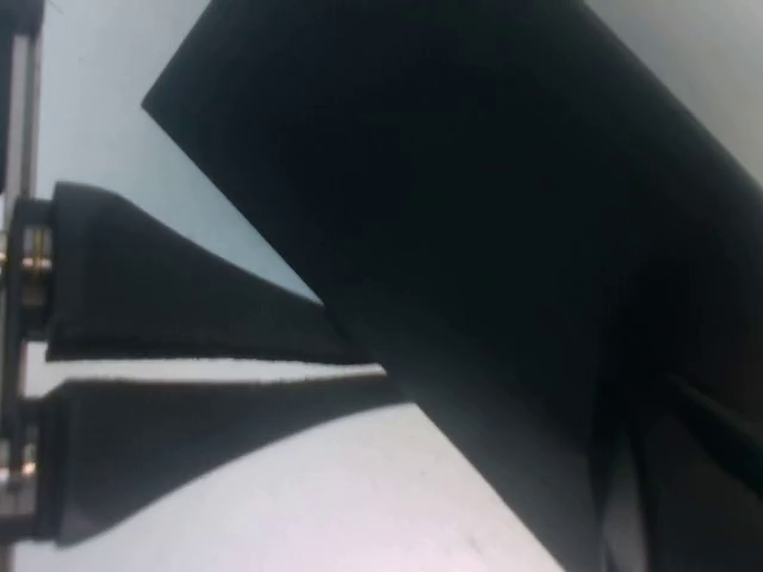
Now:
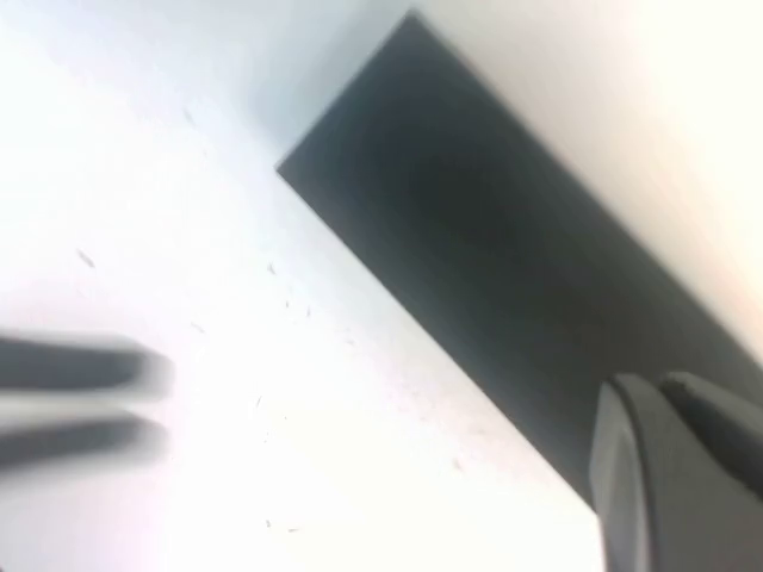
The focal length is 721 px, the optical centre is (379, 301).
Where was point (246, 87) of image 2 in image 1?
out of view
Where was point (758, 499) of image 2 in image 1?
on the gripper
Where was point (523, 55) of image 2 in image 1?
out of view
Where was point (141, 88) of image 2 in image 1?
out of view
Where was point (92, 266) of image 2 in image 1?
out of view
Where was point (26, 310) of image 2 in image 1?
out of view
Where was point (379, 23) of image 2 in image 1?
out of view
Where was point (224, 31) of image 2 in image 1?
out of view
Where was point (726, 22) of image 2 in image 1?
out of view
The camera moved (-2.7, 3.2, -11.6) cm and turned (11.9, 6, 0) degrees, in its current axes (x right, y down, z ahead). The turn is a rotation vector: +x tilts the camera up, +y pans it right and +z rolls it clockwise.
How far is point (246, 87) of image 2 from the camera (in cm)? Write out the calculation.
Match in image 1: out of view, so can't triangulate
Depth by eye ≈ 31.4 cm
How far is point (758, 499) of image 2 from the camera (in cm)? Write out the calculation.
Match in image 1: it moves with the camera, so can't triangulate
Depth by eye ≈ 8.3 cm
